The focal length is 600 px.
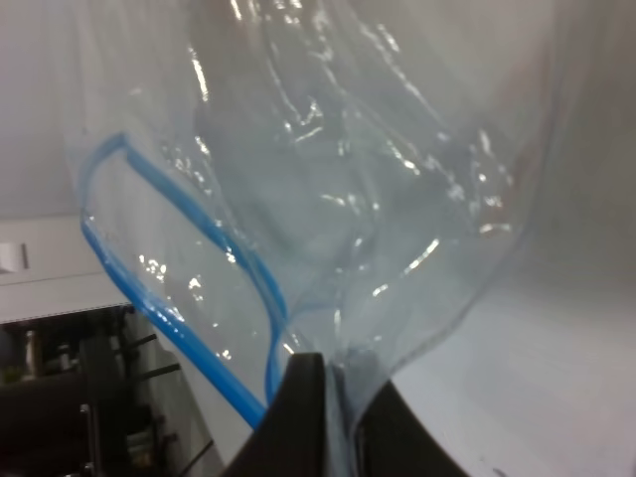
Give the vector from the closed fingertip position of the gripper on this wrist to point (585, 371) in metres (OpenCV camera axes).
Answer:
(0.054, -0.003, 0.012)

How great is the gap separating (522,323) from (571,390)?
0.019 meters

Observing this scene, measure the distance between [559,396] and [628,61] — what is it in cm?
7.4

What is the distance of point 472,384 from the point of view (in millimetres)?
100

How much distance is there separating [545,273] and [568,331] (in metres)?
0.014

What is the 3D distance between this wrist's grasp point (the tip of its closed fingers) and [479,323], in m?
0.058

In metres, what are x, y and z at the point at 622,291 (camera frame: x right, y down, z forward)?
(0.062, 0.010, 0.121)

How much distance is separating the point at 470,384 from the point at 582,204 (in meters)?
0.052

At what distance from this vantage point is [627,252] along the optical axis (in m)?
0.119

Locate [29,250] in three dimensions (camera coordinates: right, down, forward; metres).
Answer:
(-0.670, 0.019, 1.414)

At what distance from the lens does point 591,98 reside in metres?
0.125

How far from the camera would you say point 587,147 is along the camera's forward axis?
0.414ft

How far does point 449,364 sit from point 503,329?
0.165ft

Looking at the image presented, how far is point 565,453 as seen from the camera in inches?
5.46

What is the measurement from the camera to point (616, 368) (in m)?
0.125

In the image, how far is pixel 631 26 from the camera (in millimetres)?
114

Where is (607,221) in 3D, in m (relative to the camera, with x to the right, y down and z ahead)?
(0.059, -0.004, 0.123)

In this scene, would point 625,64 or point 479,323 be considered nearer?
point 625,64

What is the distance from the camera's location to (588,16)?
0.123m

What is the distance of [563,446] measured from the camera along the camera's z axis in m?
0.139

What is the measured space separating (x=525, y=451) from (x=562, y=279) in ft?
0.202
